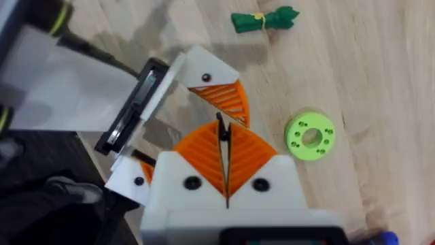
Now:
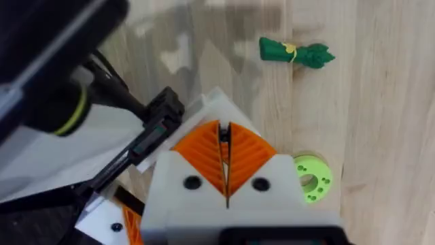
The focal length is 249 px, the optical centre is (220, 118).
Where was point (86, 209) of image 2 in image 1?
[111, 169]
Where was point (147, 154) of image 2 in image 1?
[146, 103]
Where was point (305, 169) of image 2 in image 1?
[306, 124]
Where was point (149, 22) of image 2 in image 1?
[133, 25]
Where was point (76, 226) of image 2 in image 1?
[106, 186]
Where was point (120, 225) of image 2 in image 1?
[142, 178]
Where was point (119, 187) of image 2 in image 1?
[133, 151]
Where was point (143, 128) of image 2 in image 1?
[136, 81]
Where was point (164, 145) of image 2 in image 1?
[158, 92]
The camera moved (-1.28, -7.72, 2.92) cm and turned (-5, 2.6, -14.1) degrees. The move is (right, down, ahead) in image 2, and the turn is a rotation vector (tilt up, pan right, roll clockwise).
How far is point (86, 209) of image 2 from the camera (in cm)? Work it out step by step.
Same point in image 1: (111, 169)
Lens distortion: small
Without the rotation = (111, 169) rotated by (5, -2.6, 14.1) degrees = (92, 118)
Disparity in y = 118 - 209 = -91 px
Pixels from centre = 118 - 118 = 0 px
Depth = (focal length * move down - pixels from centre * move ahead) / disparity = (249 * (-7.72) - 0 * 2.92) / (-91) = (-1922.28 - 0) / (-91) = -1922.28 / (-91) = 21.1 cm
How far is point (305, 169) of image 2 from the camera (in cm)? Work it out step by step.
Same point in image 1: (306, 124)
Lens distortion: small
Without the rotation = (306, 124) rotated by (5, -2.6, 14.1) degrees = (292, 122)
Disparity in y = 122 - 169 = -47 px
Pixels from centre = 122 - 118 = 4 px
Depth = (focal length * move down - pixels from centre * move ahead) / disparity = (249 * (-7.72) - 4 * 2.92) / (-47) = (-1922.28 - 11.68) / (-47) = -1933.96 / (-47) = 41.1 cm
